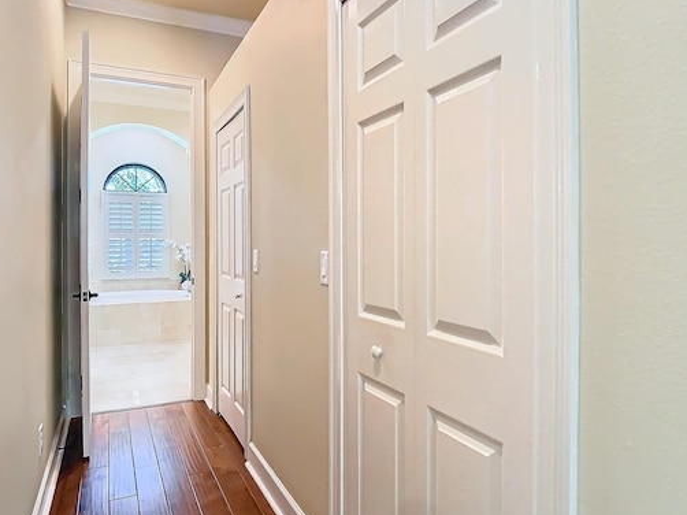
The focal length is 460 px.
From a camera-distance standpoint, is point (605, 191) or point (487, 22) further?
point (487, 22)

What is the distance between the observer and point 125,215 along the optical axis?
6.55 metres

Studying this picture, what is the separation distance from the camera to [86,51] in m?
2.48

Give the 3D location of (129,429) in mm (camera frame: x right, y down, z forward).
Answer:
(-1425, 1142, 2995)

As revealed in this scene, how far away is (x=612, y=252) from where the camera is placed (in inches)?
28.8

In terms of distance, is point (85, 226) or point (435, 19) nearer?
point (435, 19)

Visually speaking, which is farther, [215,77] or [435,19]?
[215,77]

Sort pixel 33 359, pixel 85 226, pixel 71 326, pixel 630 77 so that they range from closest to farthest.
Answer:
pixel 630 77, pixel 33 359, pixel 85 226, pixel 71 326

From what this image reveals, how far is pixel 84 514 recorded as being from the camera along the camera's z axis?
6.74 ft

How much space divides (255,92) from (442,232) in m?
1.67

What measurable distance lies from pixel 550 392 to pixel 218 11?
353 cm

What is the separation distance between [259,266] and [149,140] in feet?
17.3

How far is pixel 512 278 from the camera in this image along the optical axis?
2.92 feet

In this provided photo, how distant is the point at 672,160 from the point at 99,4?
366 centimetres

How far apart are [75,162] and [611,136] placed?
319 centimetres

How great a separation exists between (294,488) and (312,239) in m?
1.06

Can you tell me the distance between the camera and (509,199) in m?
0.89

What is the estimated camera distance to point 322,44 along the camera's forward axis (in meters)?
1.66

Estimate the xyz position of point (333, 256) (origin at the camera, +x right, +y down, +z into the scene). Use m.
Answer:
(-0.04, 0.00, 1.56)

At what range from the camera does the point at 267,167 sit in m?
2.21

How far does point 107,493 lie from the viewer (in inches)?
87.7

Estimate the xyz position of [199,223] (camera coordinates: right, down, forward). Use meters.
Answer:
(-1.13, -0.26, 3.54)

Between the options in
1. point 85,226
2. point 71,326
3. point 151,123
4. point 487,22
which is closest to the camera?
point 487,22
